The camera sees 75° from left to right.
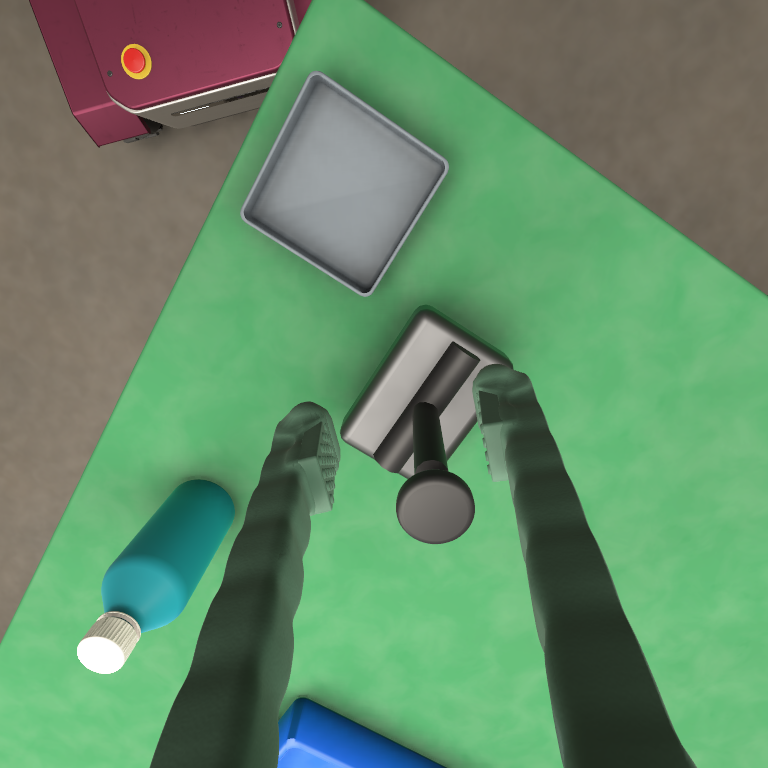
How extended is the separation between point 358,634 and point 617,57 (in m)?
1.122

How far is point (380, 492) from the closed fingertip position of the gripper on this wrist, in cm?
33.3

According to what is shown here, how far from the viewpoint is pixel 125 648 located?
336 millimetres

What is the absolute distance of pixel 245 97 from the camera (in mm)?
867

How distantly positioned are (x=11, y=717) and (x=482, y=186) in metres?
0.803

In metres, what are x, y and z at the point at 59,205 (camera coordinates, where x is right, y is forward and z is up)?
(-0.720, 1.114, 0.396)

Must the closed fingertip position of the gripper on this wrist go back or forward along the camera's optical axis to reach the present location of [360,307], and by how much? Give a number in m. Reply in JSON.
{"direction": "forward", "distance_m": 0.262}

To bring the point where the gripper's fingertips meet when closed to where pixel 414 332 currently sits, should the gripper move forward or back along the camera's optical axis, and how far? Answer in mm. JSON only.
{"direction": "forward", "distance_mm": 203}

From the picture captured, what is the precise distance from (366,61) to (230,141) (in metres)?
0.797

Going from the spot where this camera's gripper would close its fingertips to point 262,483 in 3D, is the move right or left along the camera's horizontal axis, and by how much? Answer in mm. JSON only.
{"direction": "left", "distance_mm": 40}

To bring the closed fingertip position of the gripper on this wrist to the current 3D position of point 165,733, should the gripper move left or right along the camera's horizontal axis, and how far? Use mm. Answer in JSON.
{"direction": "left", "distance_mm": 36}

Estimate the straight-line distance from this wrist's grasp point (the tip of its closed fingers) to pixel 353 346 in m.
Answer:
0.279

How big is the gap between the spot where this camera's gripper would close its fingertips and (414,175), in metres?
0.284

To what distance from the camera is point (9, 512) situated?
1.377 metres

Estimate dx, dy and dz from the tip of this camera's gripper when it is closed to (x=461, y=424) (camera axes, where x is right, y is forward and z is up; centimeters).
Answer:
(5.4, 22.4, -2.0)

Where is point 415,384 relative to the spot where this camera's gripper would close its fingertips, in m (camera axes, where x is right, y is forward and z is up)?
(0.017, 0.215, 0.012)

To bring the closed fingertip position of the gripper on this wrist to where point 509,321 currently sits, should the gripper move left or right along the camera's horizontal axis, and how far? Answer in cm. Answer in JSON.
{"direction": "right", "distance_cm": 10.1}

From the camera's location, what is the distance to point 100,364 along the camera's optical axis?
1229 millimetres

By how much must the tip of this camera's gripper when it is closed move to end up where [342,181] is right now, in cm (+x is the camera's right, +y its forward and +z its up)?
(-4.0, 22.6, 17.3)

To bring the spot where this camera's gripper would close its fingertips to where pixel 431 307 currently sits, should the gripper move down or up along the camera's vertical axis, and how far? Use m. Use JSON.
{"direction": "up", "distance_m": 0.072}
